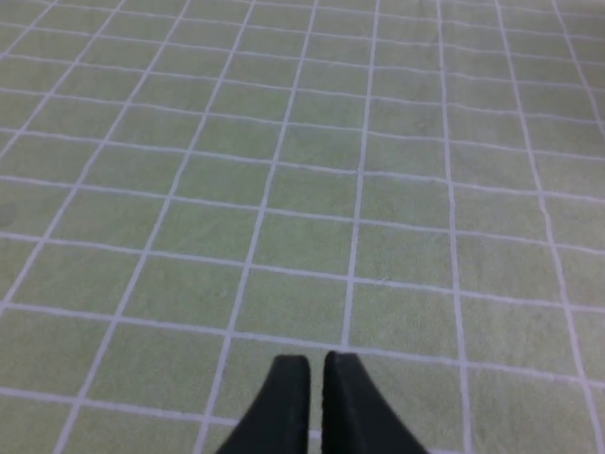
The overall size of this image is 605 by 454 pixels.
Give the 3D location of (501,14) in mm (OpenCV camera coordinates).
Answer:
(165, -176, 533)

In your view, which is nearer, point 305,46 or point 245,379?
point 245,379

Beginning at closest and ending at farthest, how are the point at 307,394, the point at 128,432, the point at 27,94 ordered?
the point at 307,394, the point at 128,432, the point at 27,94

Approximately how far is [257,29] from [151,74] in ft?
0.33

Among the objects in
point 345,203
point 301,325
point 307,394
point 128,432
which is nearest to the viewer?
point 307,394

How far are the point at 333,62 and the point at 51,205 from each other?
0.23 metres

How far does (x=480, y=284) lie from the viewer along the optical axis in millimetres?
309

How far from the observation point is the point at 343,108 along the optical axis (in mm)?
416

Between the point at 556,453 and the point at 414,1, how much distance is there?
0.41 metres

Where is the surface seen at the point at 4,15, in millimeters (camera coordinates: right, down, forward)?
(-229, -163, 490)

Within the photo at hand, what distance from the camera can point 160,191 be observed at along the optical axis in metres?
0.35

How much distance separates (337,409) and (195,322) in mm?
196

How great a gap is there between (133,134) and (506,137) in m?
0.23

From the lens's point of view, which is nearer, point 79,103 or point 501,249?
point 501,249

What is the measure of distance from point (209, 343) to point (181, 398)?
0.096ft

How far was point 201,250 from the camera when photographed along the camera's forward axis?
0.32 metres

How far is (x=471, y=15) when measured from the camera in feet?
1.73

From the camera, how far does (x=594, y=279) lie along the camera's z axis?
315 millimetres

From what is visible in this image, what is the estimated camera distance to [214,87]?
0.43m

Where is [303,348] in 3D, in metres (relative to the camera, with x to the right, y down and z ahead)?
(0.000, 0.053, 0.276)

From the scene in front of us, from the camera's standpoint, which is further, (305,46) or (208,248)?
(305,46)

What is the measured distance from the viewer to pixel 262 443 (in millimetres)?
83

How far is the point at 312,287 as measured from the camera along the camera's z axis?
0.992 ft
